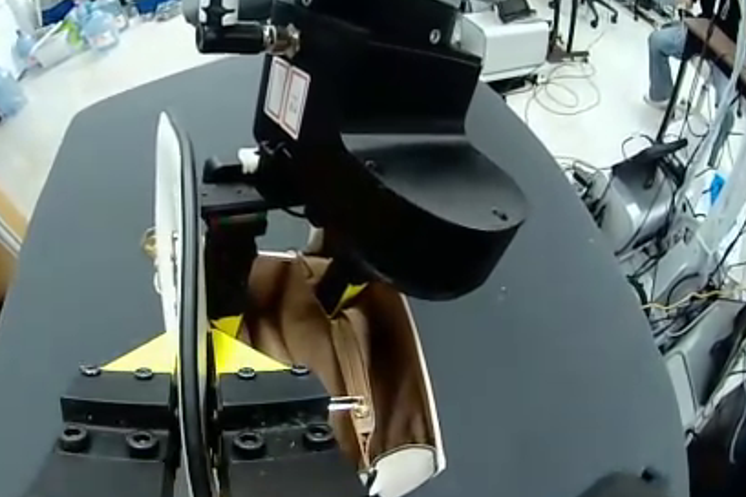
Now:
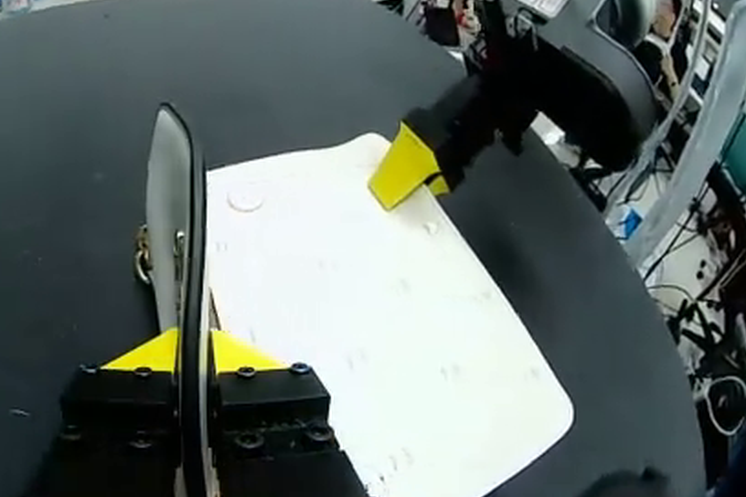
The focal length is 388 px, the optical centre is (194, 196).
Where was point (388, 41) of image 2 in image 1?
hidden
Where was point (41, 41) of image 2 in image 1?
[125, 136]
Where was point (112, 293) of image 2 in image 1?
hidden
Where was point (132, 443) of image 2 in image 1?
on the gripper
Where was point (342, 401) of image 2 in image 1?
hidden
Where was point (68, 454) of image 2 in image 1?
on the gripper
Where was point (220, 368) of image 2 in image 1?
on the gripper
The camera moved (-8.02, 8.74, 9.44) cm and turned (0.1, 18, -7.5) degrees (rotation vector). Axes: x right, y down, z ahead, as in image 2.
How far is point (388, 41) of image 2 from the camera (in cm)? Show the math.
Match in image 1: hidden, so can't triangulate
Estimated depth ≈ 44.8 cm
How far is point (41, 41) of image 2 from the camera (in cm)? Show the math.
Match in image 1: (125, 136)
Lens distortion: too large to triangulate
Estimated depth ≈ 47.0 cm
